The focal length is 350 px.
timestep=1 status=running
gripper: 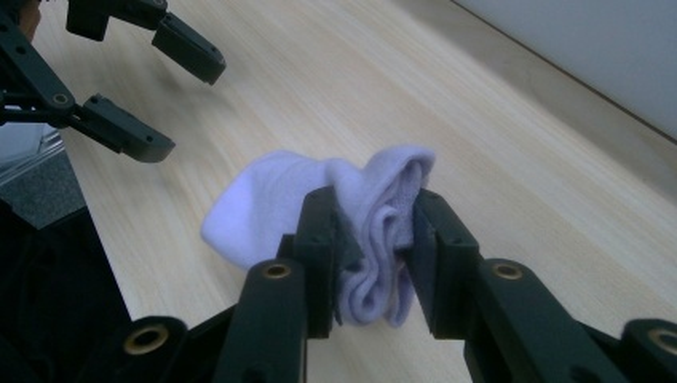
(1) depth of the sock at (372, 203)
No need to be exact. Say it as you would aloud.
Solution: Eighty-nine millimetres
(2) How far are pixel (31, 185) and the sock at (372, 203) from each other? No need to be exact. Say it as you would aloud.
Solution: One thousand one hundred seventy-eight millimetres
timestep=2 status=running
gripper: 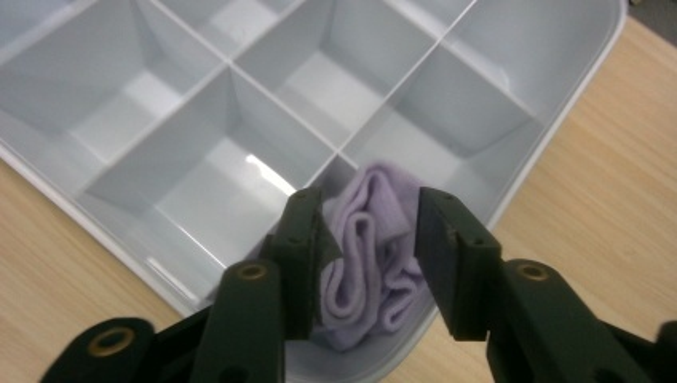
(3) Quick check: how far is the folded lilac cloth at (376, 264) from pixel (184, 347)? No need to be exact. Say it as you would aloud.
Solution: Eighty-three millimetres
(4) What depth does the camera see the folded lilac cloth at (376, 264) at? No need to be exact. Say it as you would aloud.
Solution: One hundred thirty-five millimetres
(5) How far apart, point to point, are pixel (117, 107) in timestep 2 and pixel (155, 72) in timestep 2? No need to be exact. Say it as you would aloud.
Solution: Twenty-nine millimetres
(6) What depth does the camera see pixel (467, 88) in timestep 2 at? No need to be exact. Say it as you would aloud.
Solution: One hundred eighty millimetres
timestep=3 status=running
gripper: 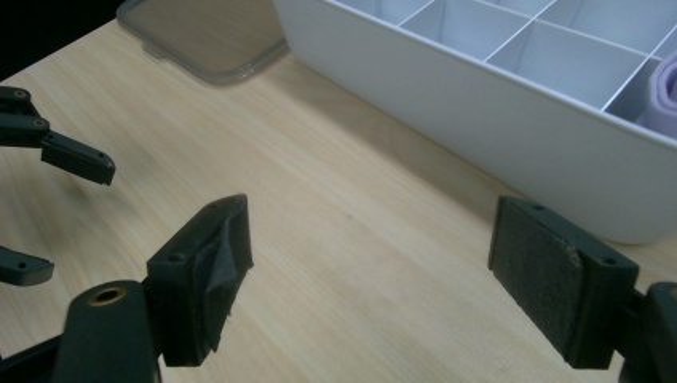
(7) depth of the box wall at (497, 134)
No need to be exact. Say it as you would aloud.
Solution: One hundred seventy-eight millimetres
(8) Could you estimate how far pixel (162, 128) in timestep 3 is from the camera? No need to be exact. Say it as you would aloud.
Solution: Two hundred seventy-nine millimetres
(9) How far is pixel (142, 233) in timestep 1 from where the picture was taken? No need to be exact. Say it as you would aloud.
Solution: One hundred eighty-four millimetres
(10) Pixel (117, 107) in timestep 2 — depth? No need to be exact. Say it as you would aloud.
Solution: One hundred ninety-one millimetres
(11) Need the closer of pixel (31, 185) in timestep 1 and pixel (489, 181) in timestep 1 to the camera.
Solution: Pixel (489, 181) in timestep 1
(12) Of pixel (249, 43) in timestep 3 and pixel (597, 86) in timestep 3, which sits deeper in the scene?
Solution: Pixel (249, 43) in timestep 3
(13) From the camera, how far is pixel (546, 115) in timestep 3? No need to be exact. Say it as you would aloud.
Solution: One hundred forty-seven millimetres
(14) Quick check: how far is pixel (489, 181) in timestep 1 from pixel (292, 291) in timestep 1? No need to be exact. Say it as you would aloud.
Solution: One hundred forty-five millimetres
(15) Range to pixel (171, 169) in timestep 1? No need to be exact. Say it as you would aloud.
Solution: Two hundred two millimetres
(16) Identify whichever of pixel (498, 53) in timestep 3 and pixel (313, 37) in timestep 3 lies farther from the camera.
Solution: Pixel (313, 37) in timestep 3
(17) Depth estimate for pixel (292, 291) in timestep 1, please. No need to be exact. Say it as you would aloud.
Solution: Sixty-three millimetres
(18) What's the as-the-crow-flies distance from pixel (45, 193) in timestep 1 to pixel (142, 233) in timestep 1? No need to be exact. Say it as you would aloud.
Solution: Nine hundred eighty-two millimetres
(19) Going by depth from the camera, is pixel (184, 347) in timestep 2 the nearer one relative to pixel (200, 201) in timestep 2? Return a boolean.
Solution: True
